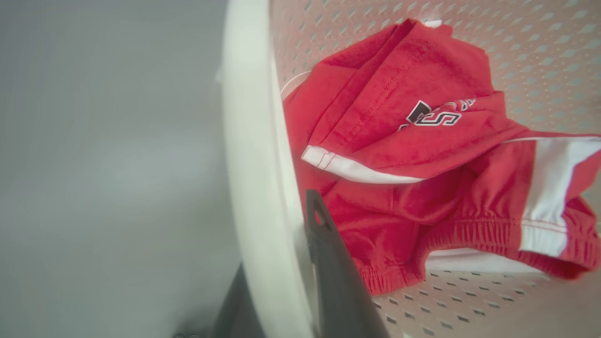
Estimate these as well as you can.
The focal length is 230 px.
depth offset the point at (x=305, y=114) relative to the point at (x=453, y=162) (centimeters):
2.6
point-to-point distance the point at (x=371, y=152)–the point at (x=403, y=48) (centimeters):
8.4
the point at (x=439, y=84)–the point at (x=467, y=156) distance (centimeters):
6.4
